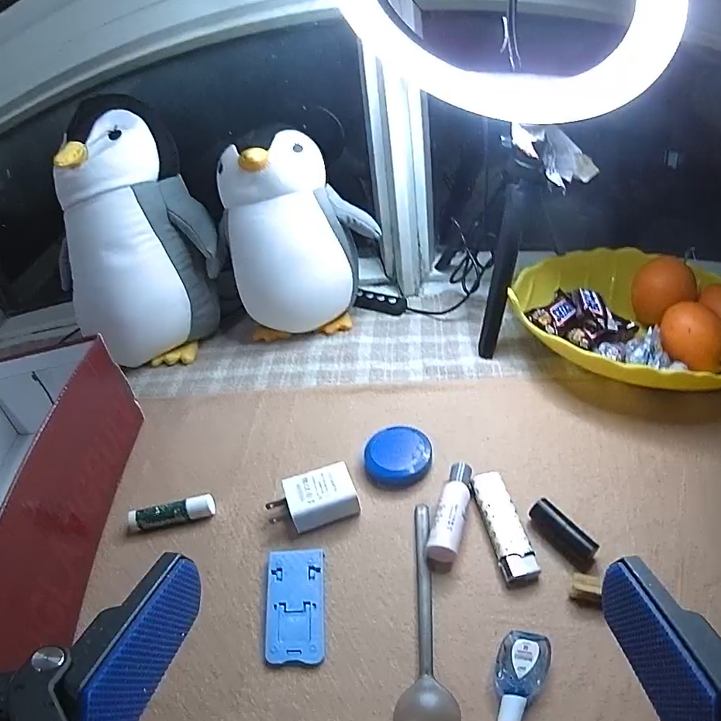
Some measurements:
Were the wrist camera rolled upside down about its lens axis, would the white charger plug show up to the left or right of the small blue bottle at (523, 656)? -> right
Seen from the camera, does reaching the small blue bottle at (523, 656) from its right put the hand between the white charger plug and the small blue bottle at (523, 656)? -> no
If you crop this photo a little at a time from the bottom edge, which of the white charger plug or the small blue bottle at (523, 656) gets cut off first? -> the small blue bottle
